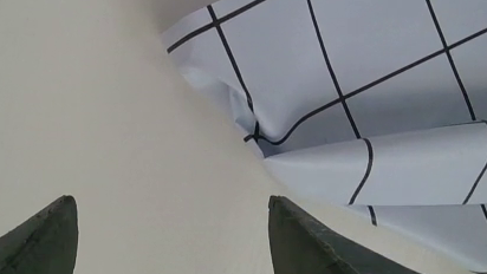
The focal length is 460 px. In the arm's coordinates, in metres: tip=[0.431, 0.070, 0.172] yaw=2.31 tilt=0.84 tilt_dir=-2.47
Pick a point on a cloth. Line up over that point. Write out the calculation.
Cloth: pixel (383, 72)
Going straight down, the gripper lands at: (157, 171)
Error right in the image ≈ 0.154 m
Error up in the image ≈ 0.065 m
Image right, in the arm's axes = (cos(yaw), sin(yaw)) = (cos(2.31), sin(2.31)) = (-0.674, 0.739)
Image up, in the arm's axes = (-sin(yaw), cos(yaw)) = (-0.739, -0.674)
Move = error right · image right + error up · image up = 0.154 · (-0.674, 0.739) + 0.065 · (-0.739, -0.674) = (-0.152, 0.070) m
Target = tip + move = (0.431, 0.070) + (-0.152, 0.070) = (0.279, 0.140) m
Distance to move = √((-0.152)² + 0.070²) = 0.167 m
Lined up before moving (within 0.02 m)? 0.167 ≥ 0.02, so no
